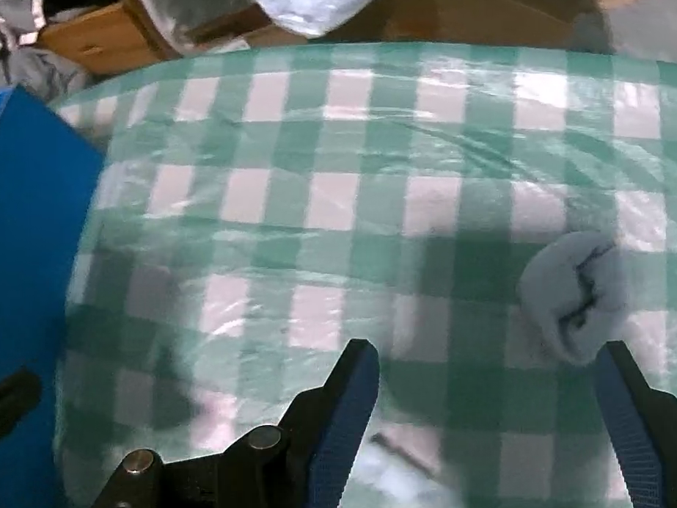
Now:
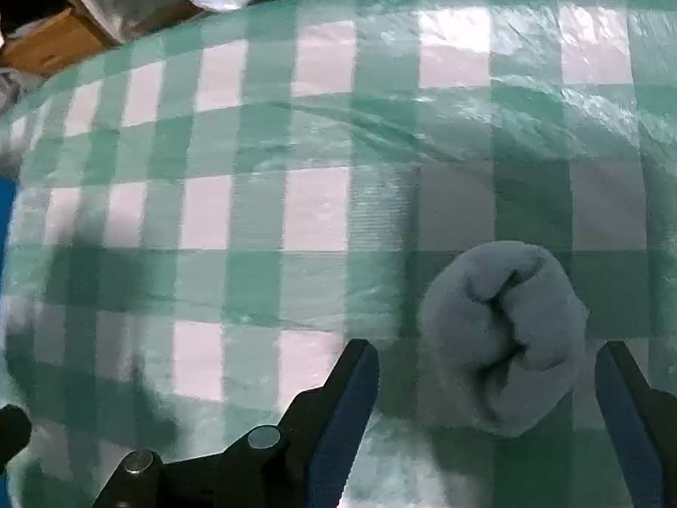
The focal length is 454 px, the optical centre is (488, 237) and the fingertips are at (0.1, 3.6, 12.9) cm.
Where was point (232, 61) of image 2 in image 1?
[357, 84]
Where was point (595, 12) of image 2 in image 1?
[638, 86]
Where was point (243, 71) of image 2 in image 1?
[368, 94]
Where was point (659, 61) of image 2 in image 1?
out of view
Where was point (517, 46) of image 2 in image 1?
[585, 106]
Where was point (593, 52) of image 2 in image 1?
[635, 115]
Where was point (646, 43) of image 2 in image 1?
[671, 111]
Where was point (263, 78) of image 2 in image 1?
[387, 103]
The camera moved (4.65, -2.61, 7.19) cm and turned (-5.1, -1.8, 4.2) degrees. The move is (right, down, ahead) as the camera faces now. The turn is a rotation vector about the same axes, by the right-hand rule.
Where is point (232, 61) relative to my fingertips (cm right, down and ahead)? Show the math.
In image 1: (357, 84)
Lens distortion: too large to triangulate
Depth by eye ≈ 18.7 cm
Right of the camera ≈ -12.7 cm
Down from the camera ≈ -8.8 cm
From the fingertips = (right, down, depth) − fingertips = (-12.7, -8.8, 18.7) − (0.1, 3.6, 12.9) = (-12.8, -12.4, 5.8) cm
Between the fingers? no
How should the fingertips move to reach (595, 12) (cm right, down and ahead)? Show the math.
In image 1: (638, 86)
Lens distortion: too large to triangulate
Depth by eye ≈ 17.4 cm
Right of the camera ≈ 4.6 cm
Down from the camera ≈ -9.7 cm
From the fingertips = (right, down, depth) − fingertips = (4.6, -9.7, 17.4) − (0.1, 3.6, 12.9) = (4.5, -13.3, 4.5) cm
Between the fingers? no
